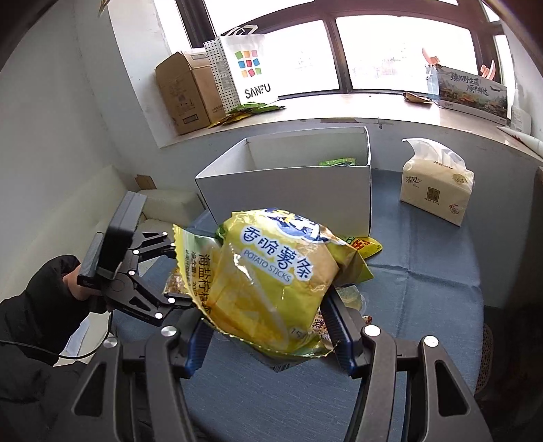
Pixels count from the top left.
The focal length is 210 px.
Q1. Find an open box. Give the pixel, then the depth in cm. It may not be in the frame, in which case answer "unknown".
A1. 293,190, 30cm

